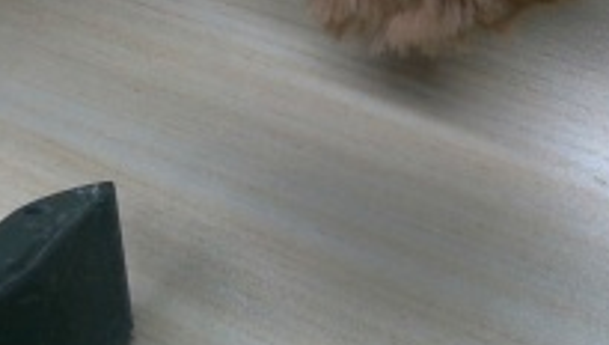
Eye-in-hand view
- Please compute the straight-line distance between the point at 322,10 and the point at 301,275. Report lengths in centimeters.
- I'd say 4.1 cm.
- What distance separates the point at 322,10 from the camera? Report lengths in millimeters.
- The depth is 93 mm.
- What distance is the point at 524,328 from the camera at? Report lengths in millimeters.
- Depth: 95 mm.
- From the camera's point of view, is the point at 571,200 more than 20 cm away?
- Nope.
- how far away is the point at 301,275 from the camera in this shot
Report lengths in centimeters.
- About 10.3 cm.
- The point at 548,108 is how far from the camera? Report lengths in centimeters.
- I'd estimate 11.1 cm.
